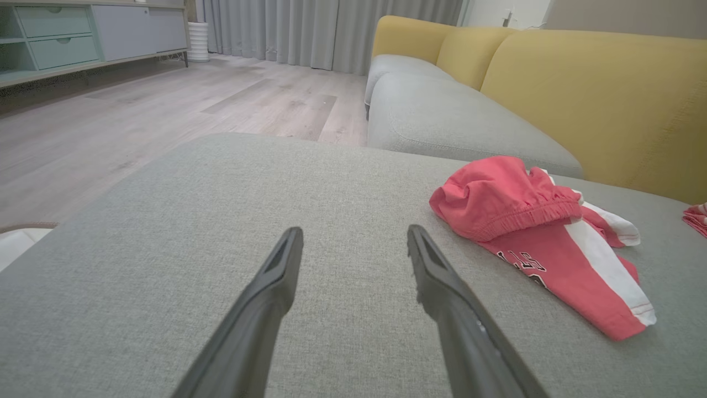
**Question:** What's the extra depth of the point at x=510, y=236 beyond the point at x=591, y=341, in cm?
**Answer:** 6.6 cm

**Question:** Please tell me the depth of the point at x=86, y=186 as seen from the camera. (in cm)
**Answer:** 89.2 cm

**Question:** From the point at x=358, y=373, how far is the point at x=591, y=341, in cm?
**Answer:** 19.2 cm

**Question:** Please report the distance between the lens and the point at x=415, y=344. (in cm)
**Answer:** 19.3 cm

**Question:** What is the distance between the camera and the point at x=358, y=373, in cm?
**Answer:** 17.6 cm

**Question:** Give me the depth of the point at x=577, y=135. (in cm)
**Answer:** 80.1 cm

